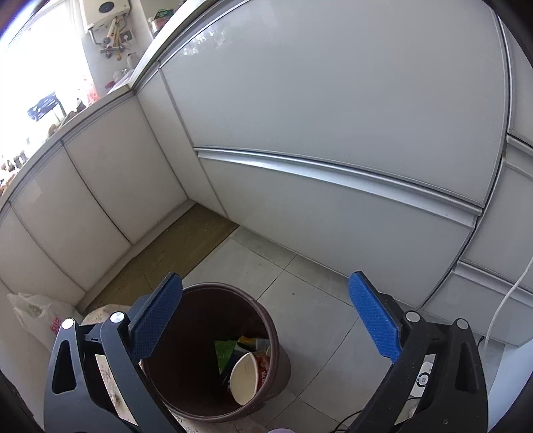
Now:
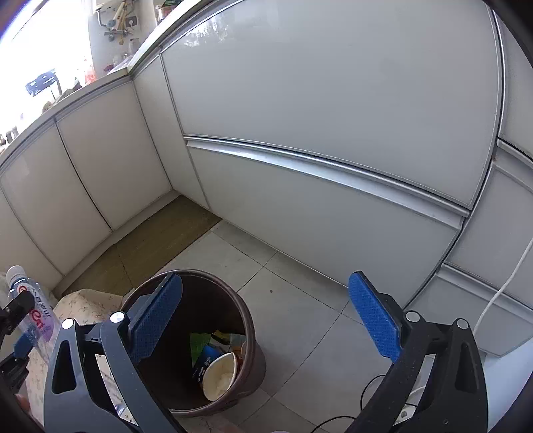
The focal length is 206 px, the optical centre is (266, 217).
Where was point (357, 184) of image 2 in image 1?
[369, 187]
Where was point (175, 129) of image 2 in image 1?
[184, 141]
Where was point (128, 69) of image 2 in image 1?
[130, 85]
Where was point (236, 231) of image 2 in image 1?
[254, 236]
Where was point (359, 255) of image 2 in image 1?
[376, 256]
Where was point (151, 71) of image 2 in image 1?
[153, 86]
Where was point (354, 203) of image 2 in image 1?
[368, 206]
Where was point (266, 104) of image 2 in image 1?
[271, 113]
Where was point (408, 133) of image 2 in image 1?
[416, 135]
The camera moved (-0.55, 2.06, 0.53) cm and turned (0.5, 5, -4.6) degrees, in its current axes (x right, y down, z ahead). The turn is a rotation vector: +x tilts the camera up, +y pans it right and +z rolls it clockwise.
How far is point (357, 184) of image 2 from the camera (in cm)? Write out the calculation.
Same point in image 1: (369, 187)
Lens distortion: too large to triangulate
Depth by eye ≈ 29.6 cm
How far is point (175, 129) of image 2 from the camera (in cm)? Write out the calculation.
Same point in image 1: (184, 141)
Lens distortion: too large to triangulate
Depth by eye ≈ 61.3 cm
